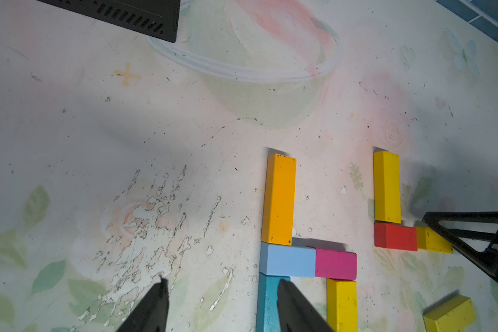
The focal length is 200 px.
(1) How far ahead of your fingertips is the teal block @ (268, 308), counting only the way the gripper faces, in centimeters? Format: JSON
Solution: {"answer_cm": 5.3}
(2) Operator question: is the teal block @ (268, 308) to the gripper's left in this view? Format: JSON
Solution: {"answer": false}
